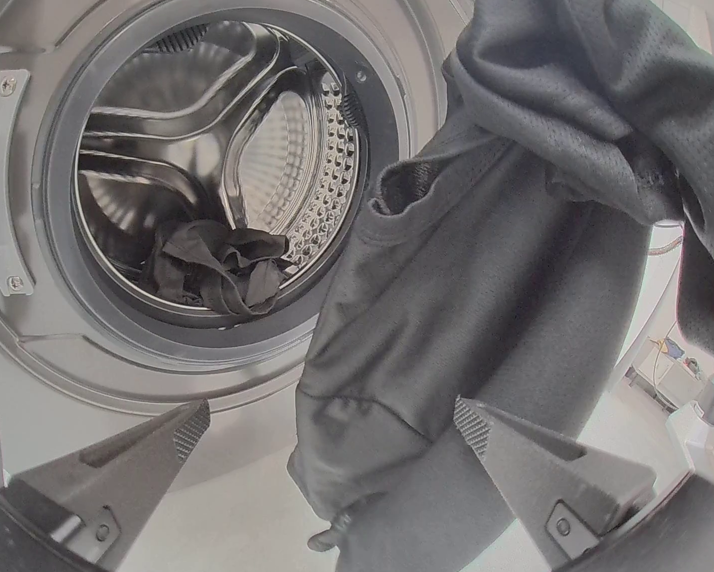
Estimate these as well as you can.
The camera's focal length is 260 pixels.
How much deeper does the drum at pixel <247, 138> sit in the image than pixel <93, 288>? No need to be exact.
26 cm.
